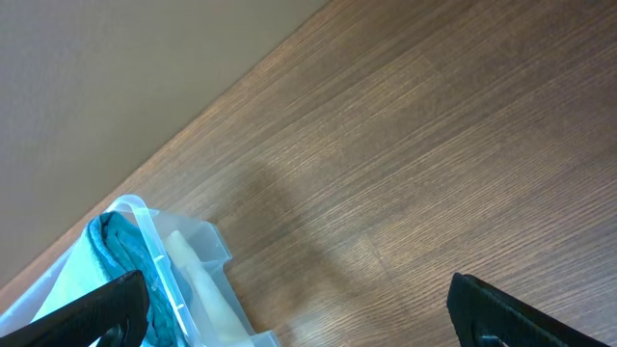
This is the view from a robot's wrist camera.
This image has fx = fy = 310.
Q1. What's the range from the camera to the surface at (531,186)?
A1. 30.3 cm.

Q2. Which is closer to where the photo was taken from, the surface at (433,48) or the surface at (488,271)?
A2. The surface at (488,271).

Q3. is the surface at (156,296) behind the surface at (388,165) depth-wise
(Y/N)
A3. N.

